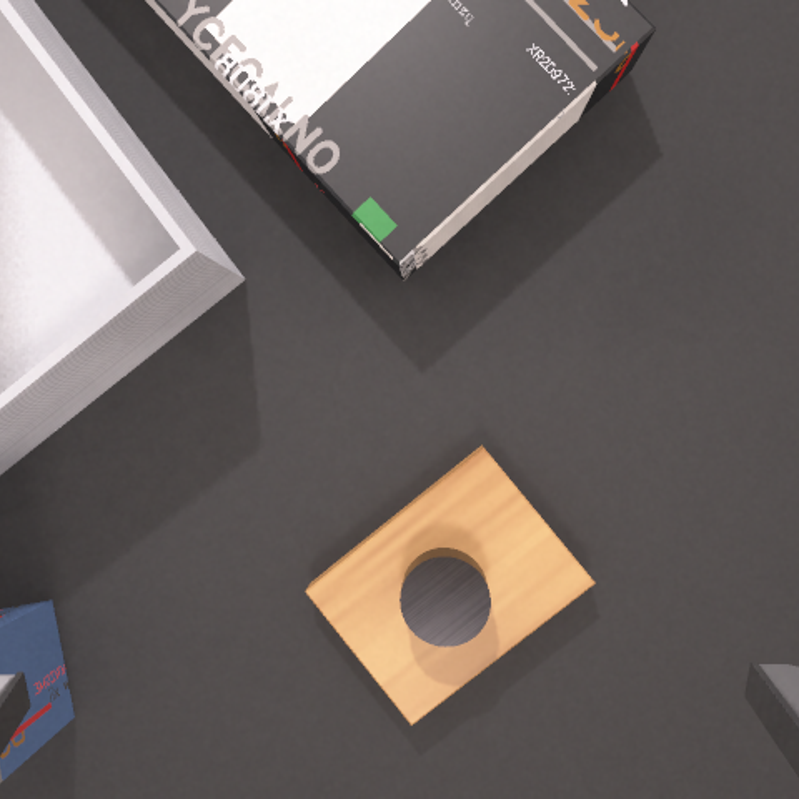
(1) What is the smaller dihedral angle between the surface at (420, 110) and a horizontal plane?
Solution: 0 deg
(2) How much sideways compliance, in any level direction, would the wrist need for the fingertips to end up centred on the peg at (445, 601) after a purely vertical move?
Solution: 1.3 cm
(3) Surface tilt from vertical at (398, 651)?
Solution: 90 deg
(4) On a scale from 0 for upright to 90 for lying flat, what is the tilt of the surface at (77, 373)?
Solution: 0 deg
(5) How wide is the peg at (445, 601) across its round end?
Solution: 2.3 cm
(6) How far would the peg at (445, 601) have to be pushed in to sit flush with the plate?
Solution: 1.1 cm
